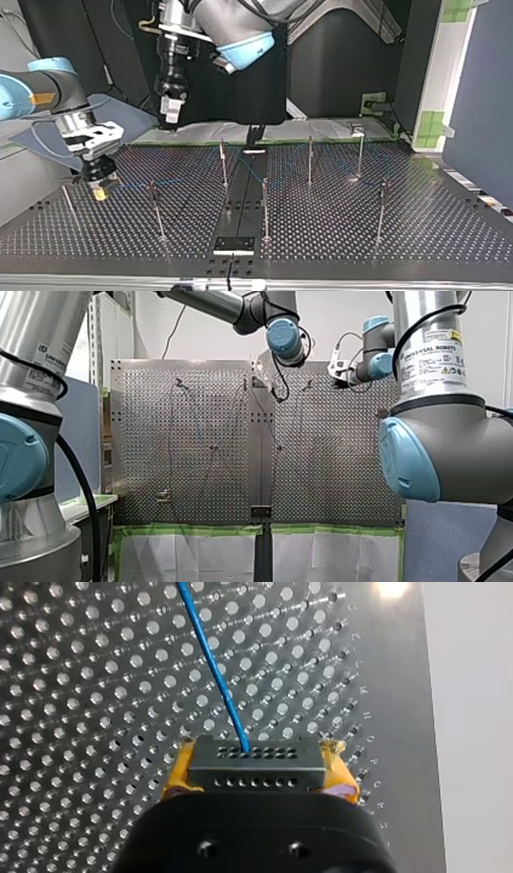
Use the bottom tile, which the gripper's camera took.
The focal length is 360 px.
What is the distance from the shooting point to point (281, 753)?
13.6 centimetres

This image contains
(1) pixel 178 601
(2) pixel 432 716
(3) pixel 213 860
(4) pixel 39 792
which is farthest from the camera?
(4) pixel 39 792

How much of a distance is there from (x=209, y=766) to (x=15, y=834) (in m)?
0.30

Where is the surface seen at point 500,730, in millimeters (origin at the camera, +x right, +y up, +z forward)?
(200, 1, 296)

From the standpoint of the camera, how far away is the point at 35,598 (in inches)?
10.29

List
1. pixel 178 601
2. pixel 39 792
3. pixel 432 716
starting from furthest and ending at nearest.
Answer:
pixel 39 792
pixel 432 716
pixel 178 601

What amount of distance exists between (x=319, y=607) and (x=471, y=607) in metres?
0.11

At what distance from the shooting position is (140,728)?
0.953ft

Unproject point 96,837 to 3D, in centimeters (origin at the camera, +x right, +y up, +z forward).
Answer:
(-14.2, -9.4, 32.5)

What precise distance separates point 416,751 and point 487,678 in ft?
0.25

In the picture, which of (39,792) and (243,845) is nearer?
(243,845)

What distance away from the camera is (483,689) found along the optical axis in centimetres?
28.5

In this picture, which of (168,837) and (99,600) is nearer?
(168,837)

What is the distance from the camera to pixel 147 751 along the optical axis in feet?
0.97

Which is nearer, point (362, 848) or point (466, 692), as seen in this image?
point (362, 848)

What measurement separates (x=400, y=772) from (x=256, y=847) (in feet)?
0.81

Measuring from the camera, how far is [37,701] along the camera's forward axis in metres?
0.29

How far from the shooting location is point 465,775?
1.016ft

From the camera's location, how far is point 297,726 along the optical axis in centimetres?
28.6

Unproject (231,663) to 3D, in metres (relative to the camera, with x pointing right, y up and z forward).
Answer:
(-0.018, 0.051, 0.272)

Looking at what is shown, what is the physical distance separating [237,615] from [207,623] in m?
0.02

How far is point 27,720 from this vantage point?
292 millimetres

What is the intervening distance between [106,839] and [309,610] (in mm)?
261
